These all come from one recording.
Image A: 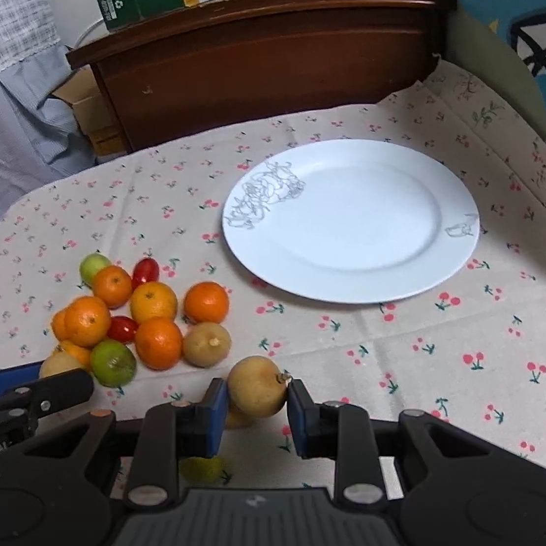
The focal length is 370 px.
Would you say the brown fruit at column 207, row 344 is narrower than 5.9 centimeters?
yes
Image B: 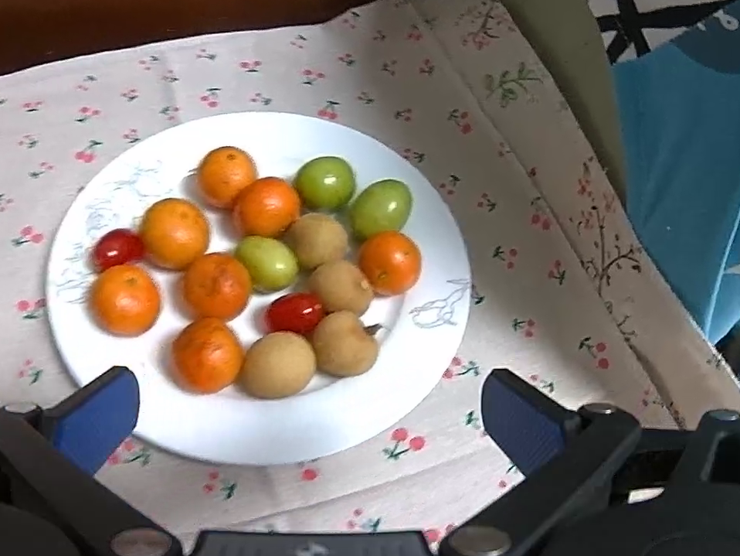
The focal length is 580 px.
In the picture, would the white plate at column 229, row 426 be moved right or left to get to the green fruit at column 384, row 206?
right
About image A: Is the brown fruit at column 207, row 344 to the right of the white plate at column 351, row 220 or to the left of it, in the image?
left
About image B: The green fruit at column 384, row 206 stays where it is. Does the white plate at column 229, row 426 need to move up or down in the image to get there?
up
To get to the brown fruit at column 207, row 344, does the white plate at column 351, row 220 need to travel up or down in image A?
down
